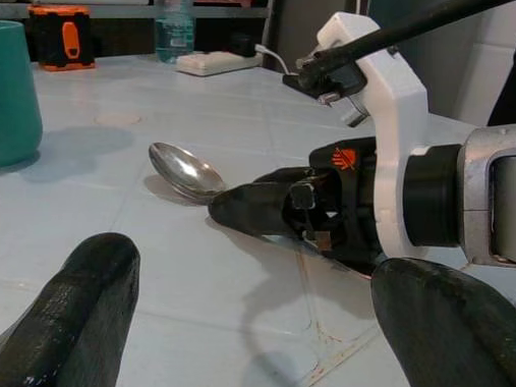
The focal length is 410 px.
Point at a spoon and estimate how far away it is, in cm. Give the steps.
Position in the image: (189, 174)
Edge pixels: (170, 185), (197, 158)
Size in pixels = sqrt((197 - 170)^2 + (185 - 158)^2) = 38 px
Actual size ≈ 2.7 cm
Distance from the camera = focal length * actual size / size in pixels = 410 * 2.7 / 38 = 29.1 cm
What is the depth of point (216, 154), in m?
0.362
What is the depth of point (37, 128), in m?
0.318
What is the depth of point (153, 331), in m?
0.180
